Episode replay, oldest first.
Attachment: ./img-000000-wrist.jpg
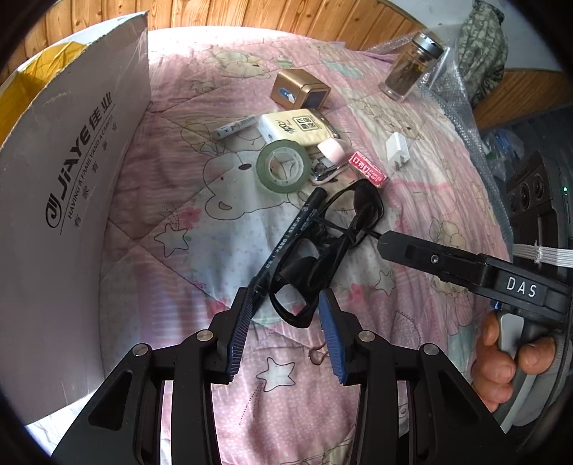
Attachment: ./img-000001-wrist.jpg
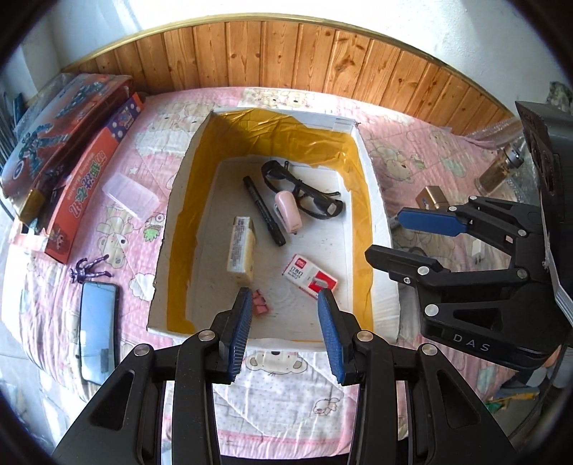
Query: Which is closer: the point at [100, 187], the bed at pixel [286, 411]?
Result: The bed at pixel [286, 411]
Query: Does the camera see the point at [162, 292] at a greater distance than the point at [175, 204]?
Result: Nope
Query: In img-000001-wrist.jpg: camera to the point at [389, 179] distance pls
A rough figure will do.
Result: Approx. 40 cm
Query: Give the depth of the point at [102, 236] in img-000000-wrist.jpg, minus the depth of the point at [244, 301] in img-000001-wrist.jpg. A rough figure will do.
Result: 2 cm
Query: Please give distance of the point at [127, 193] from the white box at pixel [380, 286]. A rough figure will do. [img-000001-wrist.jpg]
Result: Approx. 41 cm
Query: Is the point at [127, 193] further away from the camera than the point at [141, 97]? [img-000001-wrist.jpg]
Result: Nope
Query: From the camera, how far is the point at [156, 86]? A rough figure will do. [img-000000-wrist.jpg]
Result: Approx. 21 cm
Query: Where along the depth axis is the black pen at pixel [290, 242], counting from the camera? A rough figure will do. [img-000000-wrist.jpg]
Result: Approx. 17 cm
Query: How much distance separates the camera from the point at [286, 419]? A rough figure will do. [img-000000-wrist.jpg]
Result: Approx. 12 cm
